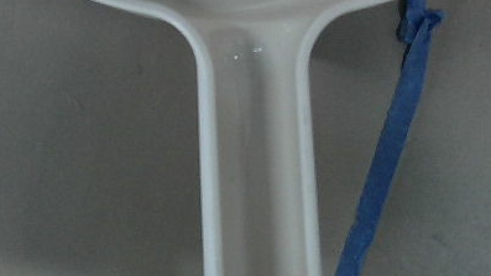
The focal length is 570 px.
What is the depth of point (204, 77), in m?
0.157
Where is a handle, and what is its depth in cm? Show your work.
Pixel: (261, 258)
Edges: (203, 238), (316, 231)
Span in the image = √((316 - 203)² + (238 - 231)²) = 113 px
Real span ≈ 2.9 cm
Depth = focal length × real span / span in the image = 570 × 2.9 / 113 = 14.6 cm
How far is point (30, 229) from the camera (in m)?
0.229
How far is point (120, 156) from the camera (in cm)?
22.7
